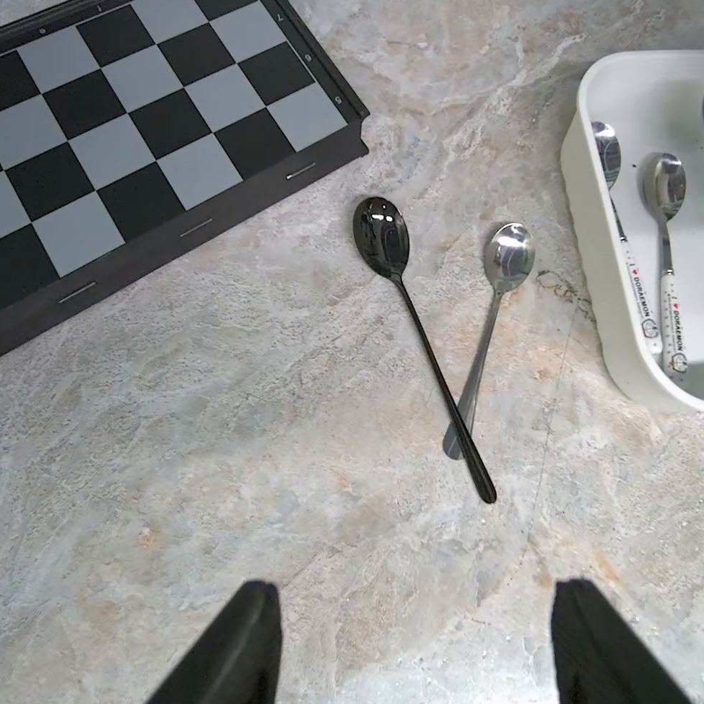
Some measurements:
(1) If the black spoon at (380,226) were moved halfway toward the silver spoon at (510,253), would it then be right of the silver spoon at (510,253) in the camera's view?
Solution: no
(2) Is the x-value of the silver spoon at (510,253) larger than that of the black spoon at (380,226) in the image?
Solution: yes
